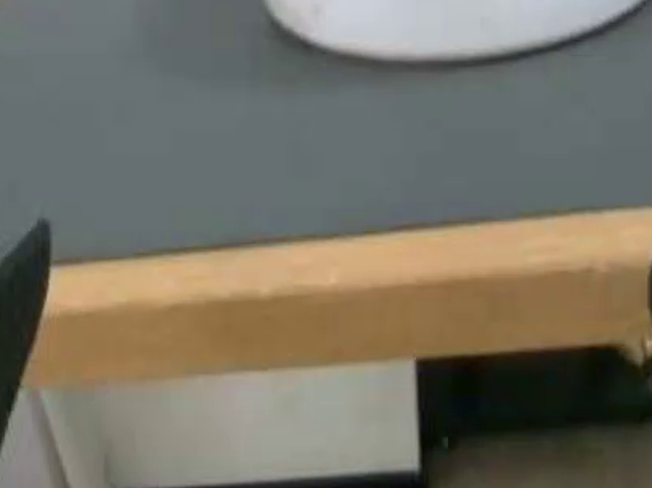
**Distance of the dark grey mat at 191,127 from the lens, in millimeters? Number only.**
330

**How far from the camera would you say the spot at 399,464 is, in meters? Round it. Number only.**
1.21

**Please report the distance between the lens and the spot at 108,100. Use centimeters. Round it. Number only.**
36

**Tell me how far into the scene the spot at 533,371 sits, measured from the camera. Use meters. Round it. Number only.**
1.31

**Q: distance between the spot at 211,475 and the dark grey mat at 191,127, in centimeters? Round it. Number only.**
96

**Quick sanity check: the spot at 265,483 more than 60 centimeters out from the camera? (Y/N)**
Y.

